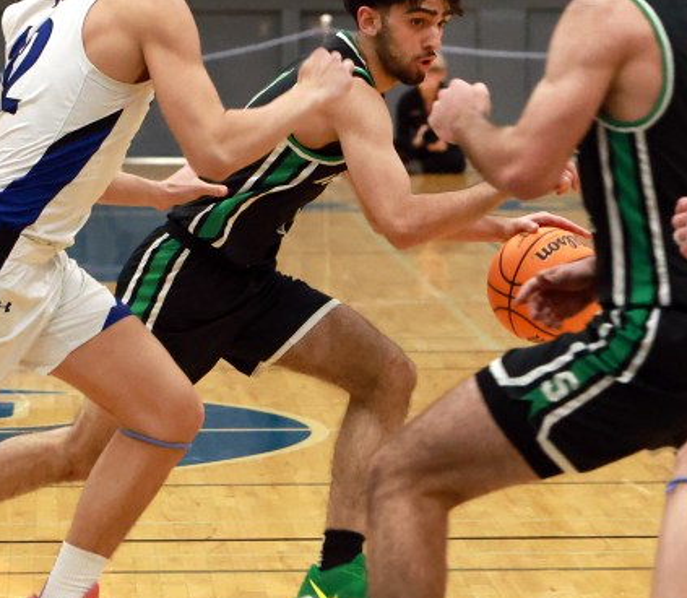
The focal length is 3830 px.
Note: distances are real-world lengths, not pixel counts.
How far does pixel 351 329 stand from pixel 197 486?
2838 mm

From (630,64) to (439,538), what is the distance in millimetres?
969

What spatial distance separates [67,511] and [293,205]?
2.55 meters

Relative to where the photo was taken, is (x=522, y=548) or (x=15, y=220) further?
(x=522, y=548)

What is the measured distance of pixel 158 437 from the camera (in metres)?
8.93

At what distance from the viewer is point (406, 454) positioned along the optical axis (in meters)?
7.30

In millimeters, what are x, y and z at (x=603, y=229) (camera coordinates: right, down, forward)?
(500, -133, 7356)

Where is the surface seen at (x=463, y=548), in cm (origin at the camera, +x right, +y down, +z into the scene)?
(35, 74, 1130)

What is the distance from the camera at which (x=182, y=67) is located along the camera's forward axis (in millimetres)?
8254

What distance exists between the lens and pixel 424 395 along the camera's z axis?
1608 centimetres

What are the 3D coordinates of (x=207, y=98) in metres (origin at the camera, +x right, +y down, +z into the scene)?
(-0.29, -0.43, 8.25)

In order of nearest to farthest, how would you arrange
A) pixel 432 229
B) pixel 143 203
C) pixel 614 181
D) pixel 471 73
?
pixel 614 181 → pixel 432 229 → pixel 143 203 → pixel 471 73

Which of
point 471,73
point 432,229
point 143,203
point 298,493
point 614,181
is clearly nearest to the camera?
point 614,181

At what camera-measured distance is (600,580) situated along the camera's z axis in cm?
1056

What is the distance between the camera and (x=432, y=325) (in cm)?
1966

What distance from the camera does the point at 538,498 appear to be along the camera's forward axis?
12560 mm

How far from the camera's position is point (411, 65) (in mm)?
9782

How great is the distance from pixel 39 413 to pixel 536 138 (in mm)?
8360

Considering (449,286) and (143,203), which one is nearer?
(143,203)

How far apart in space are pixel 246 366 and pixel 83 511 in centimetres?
154

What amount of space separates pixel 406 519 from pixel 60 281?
5.67 ft

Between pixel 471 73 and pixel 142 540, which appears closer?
pixel 142 540

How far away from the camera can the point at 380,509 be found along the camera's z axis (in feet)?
24.0
